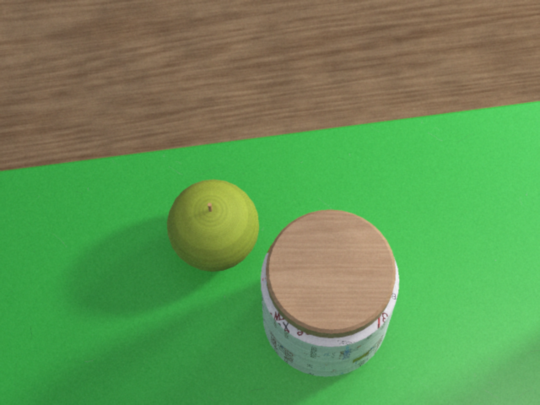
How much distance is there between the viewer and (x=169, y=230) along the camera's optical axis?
769mm

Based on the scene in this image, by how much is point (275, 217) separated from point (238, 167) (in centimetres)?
4.8

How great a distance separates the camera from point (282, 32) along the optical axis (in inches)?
75.25

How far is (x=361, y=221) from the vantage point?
0.699 m

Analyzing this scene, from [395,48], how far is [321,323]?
1.280 m

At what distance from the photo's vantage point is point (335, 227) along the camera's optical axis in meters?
0.697

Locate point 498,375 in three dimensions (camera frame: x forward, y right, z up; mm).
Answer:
(769, 156, -118)

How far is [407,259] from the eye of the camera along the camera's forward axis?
801 mm

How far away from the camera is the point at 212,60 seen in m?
1.893

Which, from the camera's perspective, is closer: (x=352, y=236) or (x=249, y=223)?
(x=352, y=236)

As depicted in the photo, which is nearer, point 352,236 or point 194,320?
point 352,236

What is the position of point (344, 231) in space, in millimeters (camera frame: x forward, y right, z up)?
(696, 46, -18)

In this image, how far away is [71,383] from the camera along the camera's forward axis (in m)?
0.771

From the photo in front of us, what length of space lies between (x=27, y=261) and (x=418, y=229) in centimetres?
28.1

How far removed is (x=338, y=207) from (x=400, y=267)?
63 mm

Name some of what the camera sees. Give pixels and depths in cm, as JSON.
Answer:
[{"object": "jar", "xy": [328, 292], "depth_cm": 68.2}]

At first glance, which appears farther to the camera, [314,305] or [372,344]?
[372,344]

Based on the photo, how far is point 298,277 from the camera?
0.686m
